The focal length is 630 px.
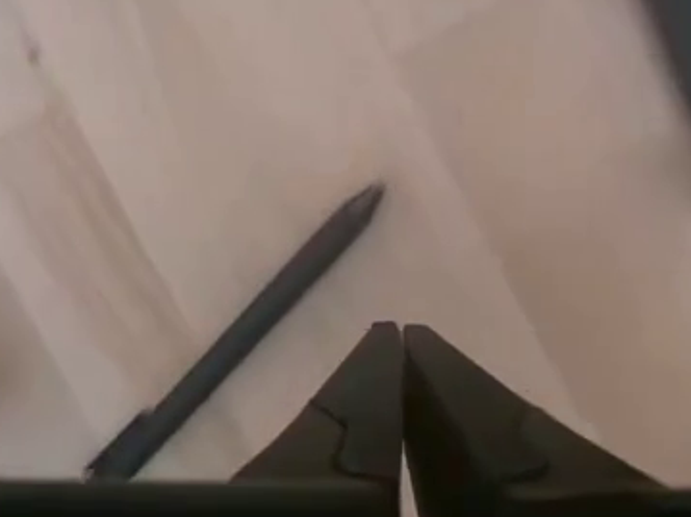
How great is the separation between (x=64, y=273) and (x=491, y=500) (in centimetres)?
17.3

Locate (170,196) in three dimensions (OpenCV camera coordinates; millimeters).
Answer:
(-53, -19, 190)

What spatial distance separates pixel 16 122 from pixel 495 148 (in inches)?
5.79

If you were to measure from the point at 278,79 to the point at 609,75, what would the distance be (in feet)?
0.301

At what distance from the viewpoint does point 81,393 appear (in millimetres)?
201

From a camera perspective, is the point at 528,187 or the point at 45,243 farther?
the point at 45,243

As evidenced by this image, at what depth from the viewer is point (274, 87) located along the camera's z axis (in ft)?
0.597

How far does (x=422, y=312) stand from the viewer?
0.601ft

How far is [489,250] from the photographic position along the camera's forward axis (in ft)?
0.586

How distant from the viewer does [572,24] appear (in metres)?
0.169

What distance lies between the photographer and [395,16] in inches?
6.89

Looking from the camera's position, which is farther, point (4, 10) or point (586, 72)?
point (4, 10)

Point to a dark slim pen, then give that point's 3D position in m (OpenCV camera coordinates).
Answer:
[245, 333], at (-0.030, 0.022, 0.186)

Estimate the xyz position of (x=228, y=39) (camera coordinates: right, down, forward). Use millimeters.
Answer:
(-34, -64, 182)

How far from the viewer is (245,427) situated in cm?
19.4

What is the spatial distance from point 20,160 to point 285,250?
0.296 feet

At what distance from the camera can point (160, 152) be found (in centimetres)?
18.9
